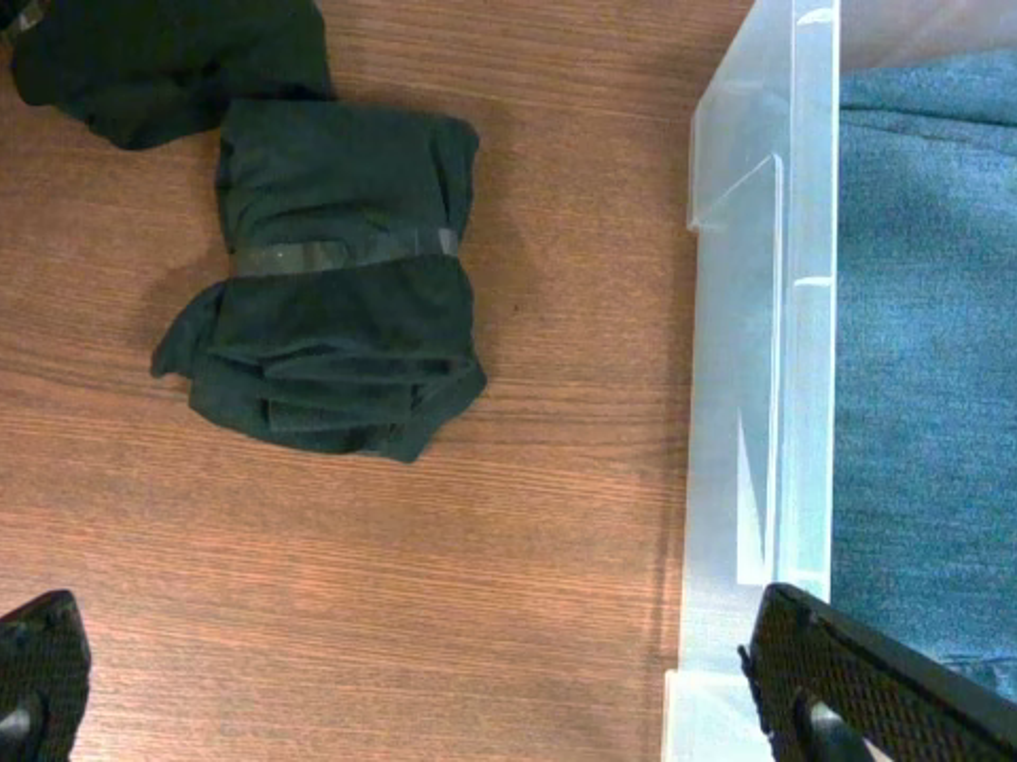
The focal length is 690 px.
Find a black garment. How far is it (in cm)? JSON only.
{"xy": [323, 350], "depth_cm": 28.8}
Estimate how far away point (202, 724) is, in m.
0.307
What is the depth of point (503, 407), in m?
0.324
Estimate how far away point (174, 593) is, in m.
0.314
